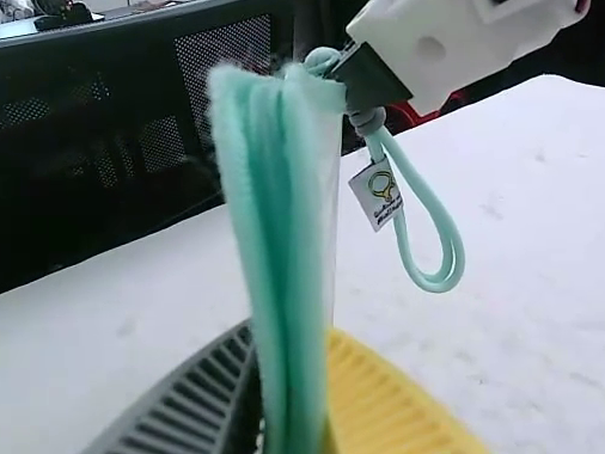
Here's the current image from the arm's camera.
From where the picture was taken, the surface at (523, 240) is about 16.5 inches away.
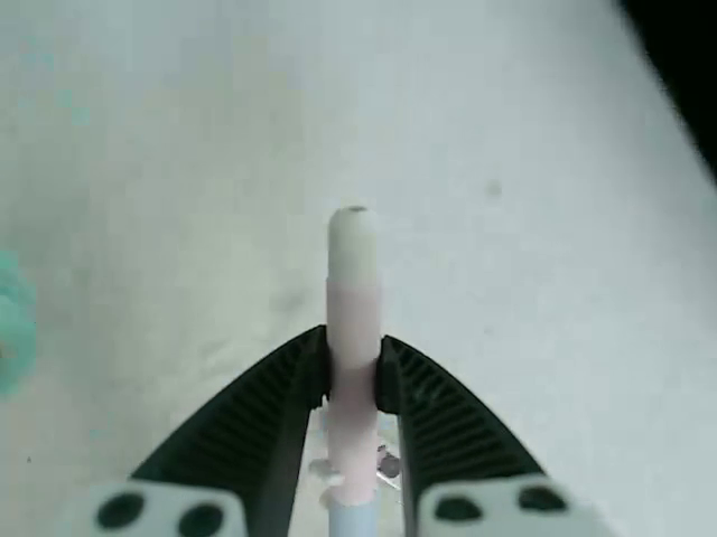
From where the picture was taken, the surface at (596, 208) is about 12.6 inches away.
